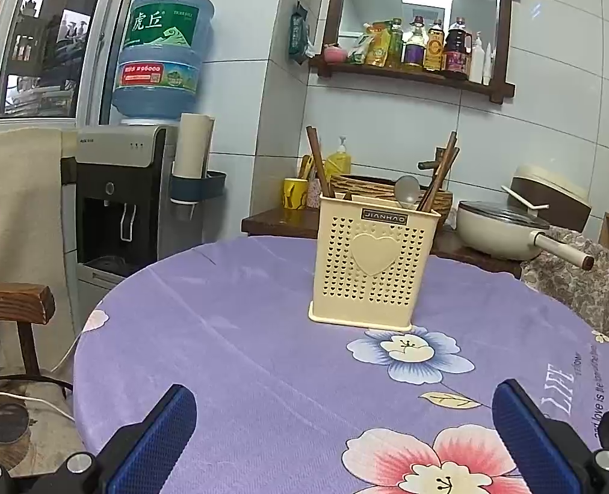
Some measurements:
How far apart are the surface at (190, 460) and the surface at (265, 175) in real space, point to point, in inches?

About 40.3 in.

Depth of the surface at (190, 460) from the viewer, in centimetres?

About 21.7 cm.

